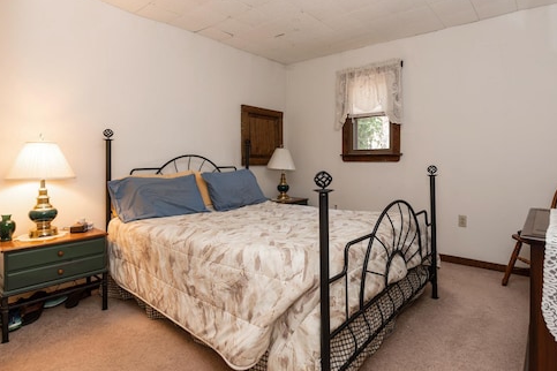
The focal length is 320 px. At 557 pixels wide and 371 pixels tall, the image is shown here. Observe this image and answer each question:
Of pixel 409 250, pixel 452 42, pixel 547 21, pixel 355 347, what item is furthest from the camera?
pixel 452 42

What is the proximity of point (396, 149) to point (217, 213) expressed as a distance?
7.28ft

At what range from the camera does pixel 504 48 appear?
9.70ft

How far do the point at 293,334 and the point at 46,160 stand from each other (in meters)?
2.14

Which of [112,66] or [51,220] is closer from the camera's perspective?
[51,220]

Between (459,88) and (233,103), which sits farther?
(233,103)

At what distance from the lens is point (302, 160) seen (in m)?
4.72

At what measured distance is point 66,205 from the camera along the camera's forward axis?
9.42 ft

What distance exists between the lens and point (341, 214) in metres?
2.59

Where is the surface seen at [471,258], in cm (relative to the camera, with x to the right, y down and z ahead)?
(206, 77, 332)

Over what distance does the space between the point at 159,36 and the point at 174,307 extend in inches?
106

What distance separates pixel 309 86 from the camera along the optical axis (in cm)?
454

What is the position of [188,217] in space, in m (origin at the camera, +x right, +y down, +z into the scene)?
(-0.73, 0.25, 2.77)

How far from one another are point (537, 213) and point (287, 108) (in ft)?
11.7

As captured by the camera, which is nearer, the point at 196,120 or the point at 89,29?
the point at 89,29

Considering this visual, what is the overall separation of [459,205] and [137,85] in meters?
3.55

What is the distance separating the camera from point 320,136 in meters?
4.48

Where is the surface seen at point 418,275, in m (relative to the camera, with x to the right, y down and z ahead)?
(1.08, 0.69, 2.45)

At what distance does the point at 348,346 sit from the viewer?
1.62 metres

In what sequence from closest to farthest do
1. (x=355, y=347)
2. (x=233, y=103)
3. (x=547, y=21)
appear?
(x=355, y=347) < (x=547, y=21) < (x=233, y=103)

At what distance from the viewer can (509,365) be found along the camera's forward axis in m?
1.73

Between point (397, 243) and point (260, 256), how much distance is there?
0.94 metres

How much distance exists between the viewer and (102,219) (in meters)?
3.10
